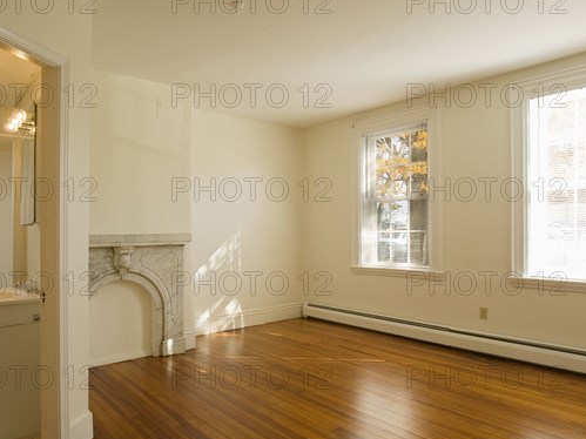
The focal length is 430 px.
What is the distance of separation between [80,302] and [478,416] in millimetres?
2567

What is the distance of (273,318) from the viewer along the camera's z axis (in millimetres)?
5758

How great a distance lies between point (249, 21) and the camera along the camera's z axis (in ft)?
10.2

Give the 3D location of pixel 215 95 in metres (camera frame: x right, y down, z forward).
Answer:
(-0.85, -1.35, 4.68)

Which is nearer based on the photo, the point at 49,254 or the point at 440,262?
the point at 49,254

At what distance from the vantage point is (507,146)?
4080 millimetres

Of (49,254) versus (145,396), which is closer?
(49,254)

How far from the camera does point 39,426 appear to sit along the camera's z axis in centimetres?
288

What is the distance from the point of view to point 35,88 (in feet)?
12.1

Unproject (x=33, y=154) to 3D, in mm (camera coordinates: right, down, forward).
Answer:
(-2090, -524, 3431)

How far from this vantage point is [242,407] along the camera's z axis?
9.65 feet

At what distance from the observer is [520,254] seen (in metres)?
4.00

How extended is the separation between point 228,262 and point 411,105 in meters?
2.85

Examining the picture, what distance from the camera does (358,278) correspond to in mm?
5464

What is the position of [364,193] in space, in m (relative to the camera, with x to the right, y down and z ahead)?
(0.91, -0.33, 5.47)

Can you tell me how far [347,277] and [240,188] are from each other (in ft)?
5.93

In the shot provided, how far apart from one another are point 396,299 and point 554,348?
5.50 feet

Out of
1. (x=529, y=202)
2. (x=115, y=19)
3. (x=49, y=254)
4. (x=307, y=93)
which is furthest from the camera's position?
(x=307, y=93)

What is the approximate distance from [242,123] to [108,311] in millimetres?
2813

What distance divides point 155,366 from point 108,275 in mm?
931

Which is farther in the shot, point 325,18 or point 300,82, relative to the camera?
point 300,82

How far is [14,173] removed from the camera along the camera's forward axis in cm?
399

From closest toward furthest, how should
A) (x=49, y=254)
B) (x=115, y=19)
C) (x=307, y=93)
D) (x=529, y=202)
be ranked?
1. (x=49, y=254)
2. (x=115, y=19)
3. (x=529, y=202)
4. (x=307, y=93)
